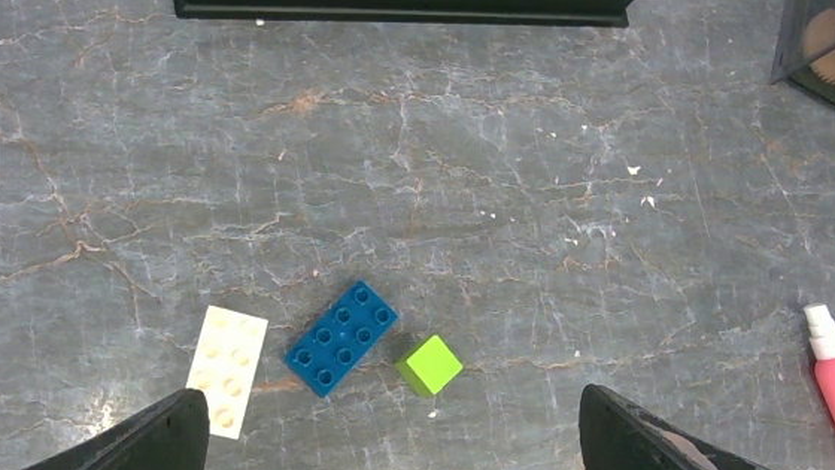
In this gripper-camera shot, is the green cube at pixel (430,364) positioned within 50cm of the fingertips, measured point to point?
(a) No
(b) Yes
b
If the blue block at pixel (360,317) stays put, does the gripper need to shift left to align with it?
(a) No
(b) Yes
b
